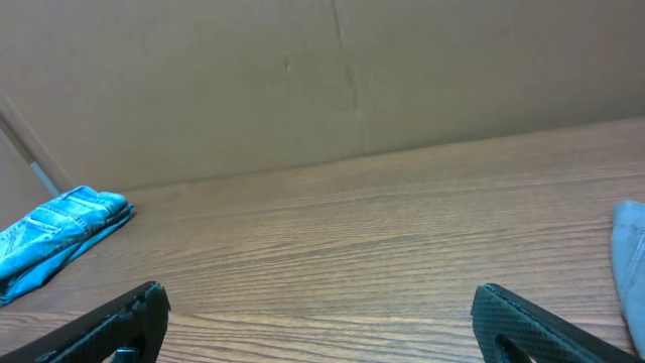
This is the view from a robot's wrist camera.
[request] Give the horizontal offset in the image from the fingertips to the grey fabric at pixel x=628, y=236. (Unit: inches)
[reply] right: 11.1 inches
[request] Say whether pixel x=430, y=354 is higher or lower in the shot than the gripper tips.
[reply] lower
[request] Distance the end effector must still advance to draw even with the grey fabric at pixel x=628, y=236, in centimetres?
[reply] 17.9 centimetres
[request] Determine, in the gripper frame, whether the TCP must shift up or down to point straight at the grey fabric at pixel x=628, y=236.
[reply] down
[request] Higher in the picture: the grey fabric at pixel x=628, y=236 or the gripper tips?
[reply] the grey fabric at pixel x=628, y=236
